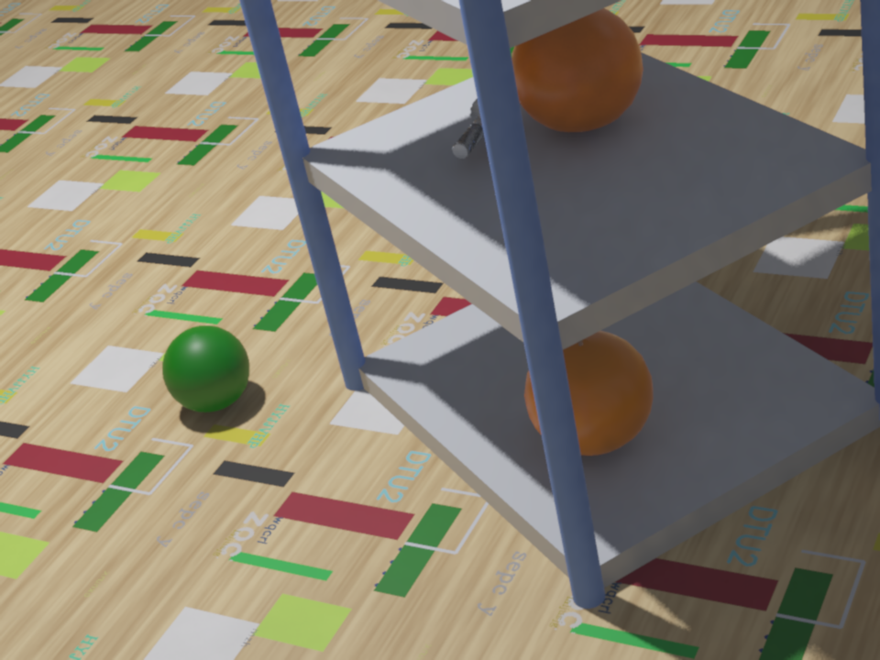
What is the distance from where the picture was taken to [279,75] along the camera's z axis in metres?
0.87

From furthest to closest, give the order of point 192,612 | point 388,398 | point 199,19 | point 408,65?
1. point 199,19
2. point 408,65
3. point 388,398
4. point 192,612

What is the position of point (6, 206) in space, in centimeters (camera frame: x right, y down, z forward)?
(-37.4, -10.7, 132.0)

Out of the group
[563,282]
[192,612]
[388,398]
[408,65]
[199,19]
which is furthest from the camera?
[199,19]

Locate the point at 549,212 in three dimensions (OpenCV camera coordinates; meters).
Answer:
(0.057, -0.061, 0.794)

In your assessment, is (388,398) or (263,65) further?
(388,398)

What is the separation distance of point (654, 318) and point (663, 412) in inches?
3.87

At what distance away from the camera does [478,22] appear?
0.61 meters

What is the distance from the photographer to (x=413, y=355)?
98.5 centimetres

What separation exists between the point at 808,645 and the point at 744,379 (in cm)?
19.9

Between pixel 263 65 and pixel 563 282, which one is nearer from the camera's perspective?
pixel 563 282

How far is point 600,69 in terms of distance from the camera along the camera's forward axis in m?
0.82

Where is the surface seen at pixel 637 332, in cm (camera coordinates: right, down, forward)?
(12.4, 0.1, 96.0)

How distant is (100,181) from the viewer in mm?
1327

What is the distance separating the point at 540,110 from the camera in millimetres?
836

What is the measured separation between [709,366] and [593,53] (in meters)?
0.21

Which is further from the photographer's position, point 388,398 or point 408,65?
point 408,65

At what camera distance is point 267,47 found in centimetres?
86.0

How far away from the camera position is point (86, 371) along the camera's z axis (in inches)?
42.30

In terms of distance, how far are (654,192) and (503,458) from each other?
0.613ft

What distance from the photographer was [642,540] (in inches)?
31.61

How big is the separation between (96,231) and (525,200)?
67.1 cm

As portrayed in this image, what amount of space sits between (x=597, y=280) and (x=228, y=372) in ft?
1.06
